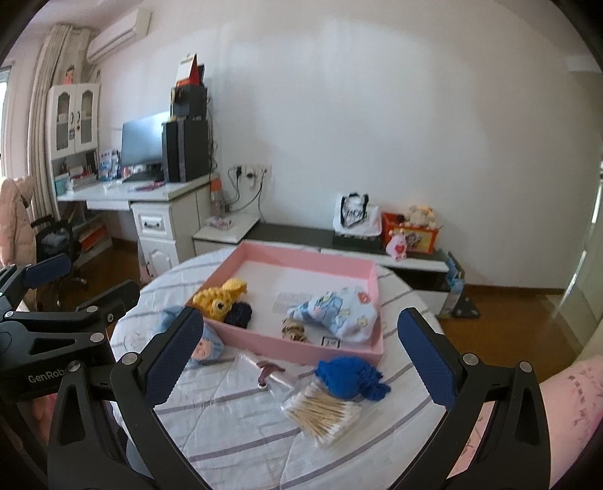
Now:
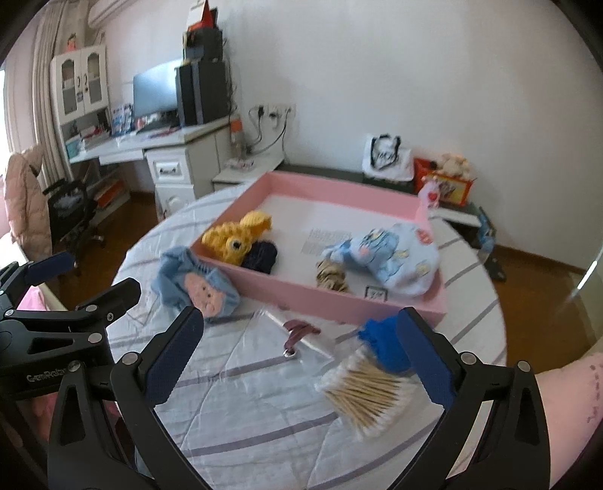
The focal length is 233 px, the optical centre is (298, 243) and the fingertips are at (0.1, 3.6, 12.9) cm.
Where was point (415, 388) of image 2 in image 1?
[360, 409]
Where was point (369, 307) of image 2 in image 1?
[323, 352]
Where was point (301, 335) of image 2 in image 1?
[269, 371]
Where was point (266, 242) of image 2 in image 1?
[243, 303]
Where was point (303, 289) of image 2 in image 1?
[272, 339]
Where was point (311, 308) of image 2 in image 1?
[279, 354]
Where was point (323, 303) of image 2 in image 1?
[288, 350]
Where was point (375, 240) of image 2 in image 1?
[325, 302]
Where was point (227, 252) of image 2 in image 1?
[212, 311]
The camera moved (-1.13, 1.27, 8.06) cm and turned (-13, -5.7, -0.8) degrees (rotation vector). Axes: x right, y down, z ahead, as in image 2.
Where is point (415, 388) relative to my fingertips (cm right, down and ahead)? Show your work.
Match in image 1: (360, 409)
Lens distortion: too large to triangulate
Depth ≈ 14.8 cm
Right of the camera ≈ 9.8 cm
Down from the camera ≈ 12.1 cm
From the fingertips = (right, down, depth) − fingertips = (9.8, 12.1, 14.8) − (0.1, 3.6, 12.9) = (9.7, 8.5, 1.9) cm
Between the fingers? no
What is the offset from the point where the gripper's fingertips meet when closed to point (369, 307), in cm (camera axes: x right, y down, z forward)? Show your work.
Match in image 1: (323, 352)
Lens distortion: too large to triangulate
Depth ≈ 19.7 cm
Right of the camera ≈ 6.5 cm
Down from the camera ≈ 5.7 cm
From the fingertips = (right, down, depth) − fingertips = (6.5, 5.7, 19.7) − (0.1, 3.6, 12.9) = (6.4, 2.1, 6.8) cm
Between the fingers? no
